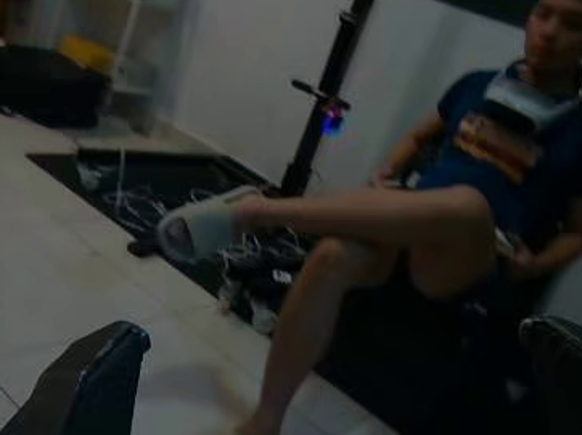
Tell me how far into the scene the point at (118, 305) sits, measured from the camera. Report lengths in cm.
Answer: ~157.3 centimetres
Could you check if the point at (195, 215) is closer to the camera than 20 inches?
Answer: nope
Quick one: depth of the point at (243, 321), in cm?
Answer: ~169.2 centimetres
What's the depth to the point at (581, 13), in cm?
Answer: ~126.5 centimetres
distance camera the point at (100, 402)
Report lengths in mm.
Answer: ~82 millimetres
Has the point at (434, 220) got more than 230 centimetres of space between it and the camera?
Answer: nope
